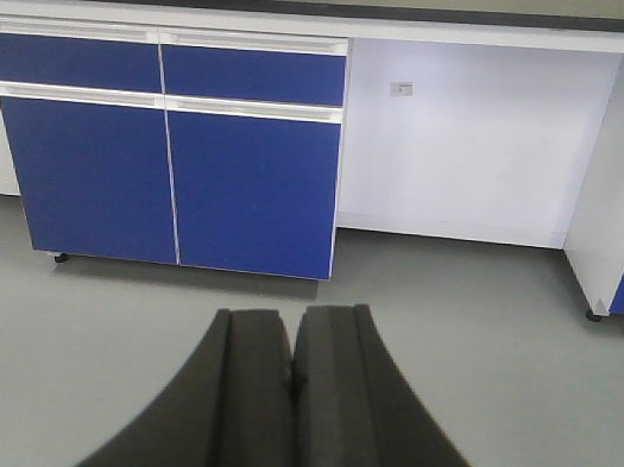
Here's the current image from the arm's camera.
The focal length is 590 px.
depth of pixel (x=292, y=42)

1.15 m

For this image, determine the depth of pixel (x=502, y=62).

1.47 m

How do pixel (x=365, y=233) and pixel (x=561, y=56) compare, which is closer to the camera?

pixel (x=561, y=56)

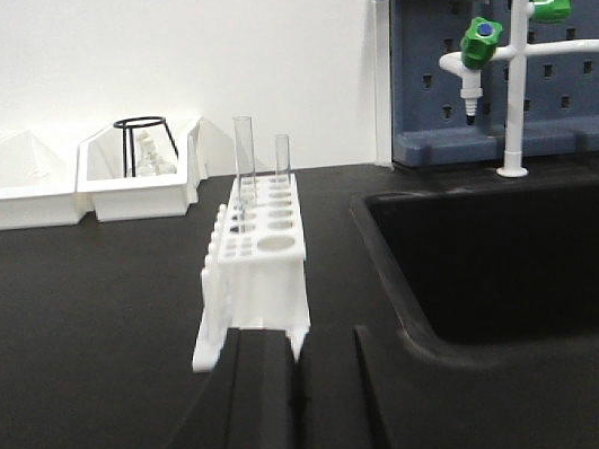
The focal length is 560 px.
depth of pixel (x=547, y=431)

0.36 m

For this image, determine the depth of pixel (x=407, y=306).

0.52 m

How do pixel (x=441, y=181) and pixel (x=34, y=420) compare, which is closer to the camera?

pixel (x=34, y=420)

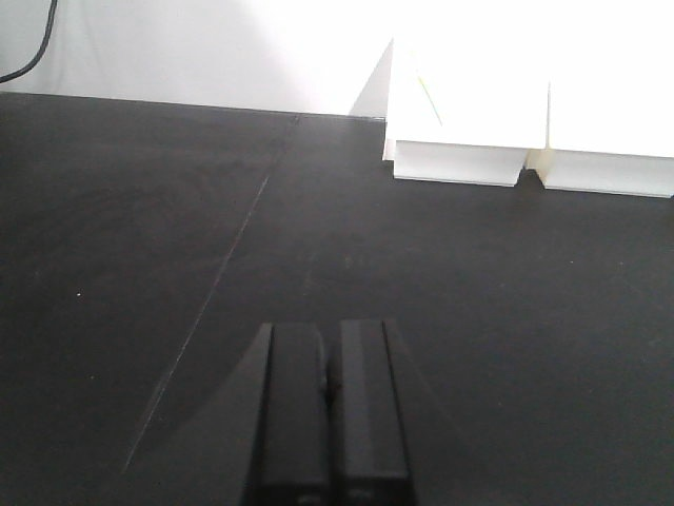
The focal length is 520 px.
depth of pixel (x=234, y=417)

0.08 m

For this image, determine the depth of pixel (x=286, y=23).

0.70 m

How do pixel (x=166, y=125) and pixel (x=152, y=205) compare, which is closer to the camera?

pixel (x=152, y=205)

